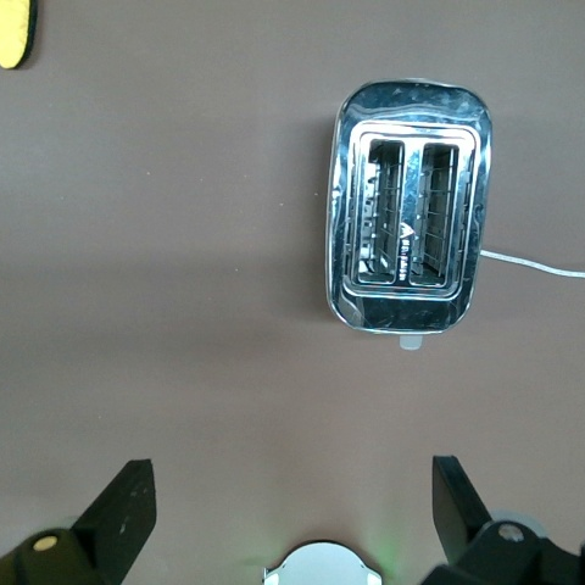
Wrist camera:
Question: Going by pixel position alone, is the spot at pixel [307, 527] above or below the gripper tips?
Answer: Below

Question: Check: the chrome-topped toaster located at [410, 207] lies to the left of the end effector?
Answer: No

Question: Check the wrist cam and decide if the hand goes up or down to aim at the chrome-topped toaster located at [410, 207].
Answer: Up

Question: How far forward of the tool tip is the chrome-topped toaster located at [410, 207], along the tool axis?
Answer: 0.307 meters

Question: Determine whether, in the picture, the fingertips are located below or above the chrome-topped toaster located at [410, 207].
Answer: Below

